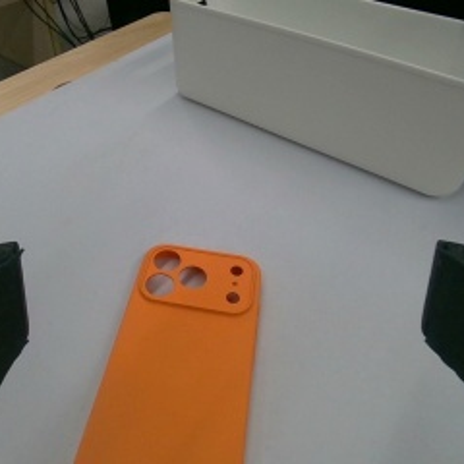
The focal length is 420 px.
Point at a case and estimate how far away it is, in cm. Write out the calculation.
Position in the image: (180, 368)
Endpoints: (110, 352), (252, 367)
Size in pixels = √((252 − 110)² + (367 − 352)²) = 143 px
True size ≈ 7.6 cm
Depth = focal length × true size ÷ size in pixels = 420 × 7.6 ÷ 143 = 22.3 cm
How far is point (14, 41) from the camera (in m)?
1.676
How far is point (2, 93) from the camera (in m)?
0.466
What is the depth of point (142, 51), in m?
0.494
